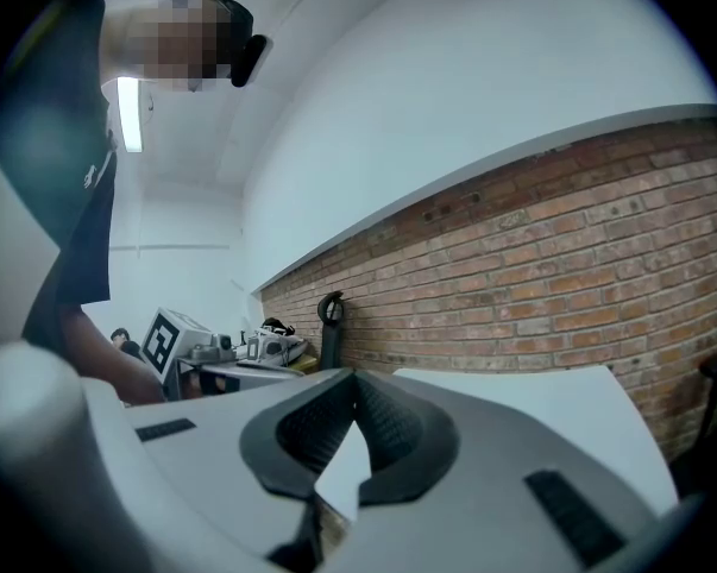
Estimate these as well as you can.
- How far off is the spot at 402,124 from the spot at 262,335?
A. 2.392 metres
B. 4.358 metres
C. 1.313 metres
- C
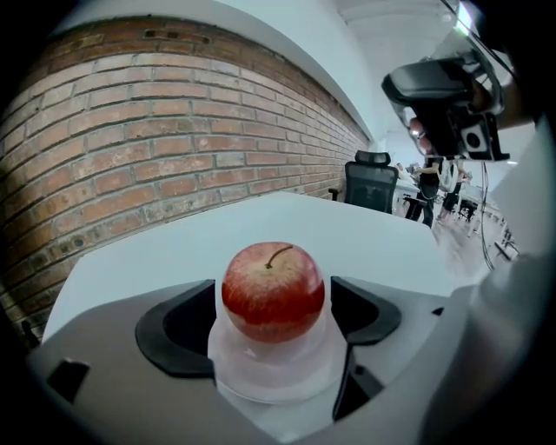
- How far off is the black office chair at 372,178 from the spot at 321,146?
A. 0.344 metres
B. 0.189 metres
C. 0.628 metres
D. 0.103 metres
- C
